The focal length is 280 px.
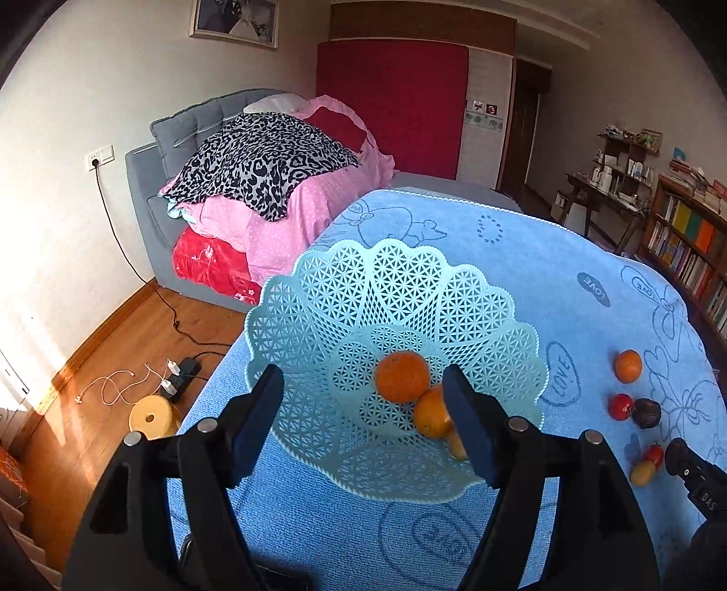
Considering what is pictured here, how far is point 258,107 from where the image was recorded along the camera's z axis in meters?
1.495

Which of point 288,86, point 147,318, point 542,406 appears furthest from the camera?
point 288,86

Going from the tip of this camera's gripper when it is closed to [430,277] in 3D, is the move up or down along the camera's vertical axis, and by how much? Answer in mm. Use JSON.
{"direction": "up", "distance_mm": 55}

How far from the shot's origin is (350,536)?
0.393ft

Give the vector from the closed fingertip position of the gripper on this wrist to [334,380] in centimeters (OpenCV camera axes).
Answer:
(-2.0, 2.9, 7.7)

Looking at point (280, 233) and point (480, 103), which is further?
point (480, 103)

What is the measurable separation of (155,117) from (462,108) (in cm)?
304.2

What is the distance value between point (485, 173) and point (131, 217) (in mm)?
3671

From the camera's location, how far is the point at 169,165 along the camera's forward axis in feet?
3.719

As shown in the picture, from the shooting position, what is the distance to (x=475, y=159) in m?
2.991

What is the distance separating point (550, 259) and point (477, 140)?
3.314m

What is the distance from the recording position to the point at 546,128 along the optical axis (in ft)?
11.088

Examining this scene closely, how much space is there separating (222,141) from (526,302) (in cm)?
154.5

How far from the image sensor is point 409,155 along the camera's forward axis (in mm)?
2999

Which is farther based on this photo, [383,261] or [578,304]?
[578,304]

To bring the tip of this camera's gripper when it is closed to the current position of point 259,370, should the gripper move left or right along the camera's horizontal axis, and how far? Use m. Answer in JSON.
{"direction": "left", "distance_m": 0.060}

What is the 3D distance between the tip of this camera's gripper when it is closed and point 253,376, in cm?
6.2

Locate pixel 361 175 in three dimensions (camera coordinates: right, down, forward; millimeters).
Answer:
(7, -633, 1353)

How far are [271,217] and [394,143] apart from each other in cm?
260.8

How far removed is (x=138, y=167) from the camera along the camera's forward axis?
3.332ft

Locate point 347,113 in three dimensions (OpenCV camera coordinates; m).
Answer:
(-0.105, -1.456, 1.868)

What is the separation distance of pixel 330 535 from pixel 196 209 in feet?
4.559

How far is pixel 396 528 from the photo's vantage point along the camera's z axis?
4.97 inches

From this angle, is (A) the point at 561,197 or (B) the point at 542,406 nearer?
(B) the point at 542,406

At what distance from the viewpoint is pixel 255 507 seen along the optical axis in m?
0.125

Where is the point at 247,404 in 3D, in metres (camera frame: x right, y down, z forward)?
(-0.038, 0.036, 0.083)

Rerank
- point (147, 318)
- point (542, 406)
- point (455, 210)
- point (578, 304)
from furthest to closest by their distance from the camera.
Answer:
1. point (147, 318)
2. point (455, 210)
3. point (578, 304)
4. point (542, 406)
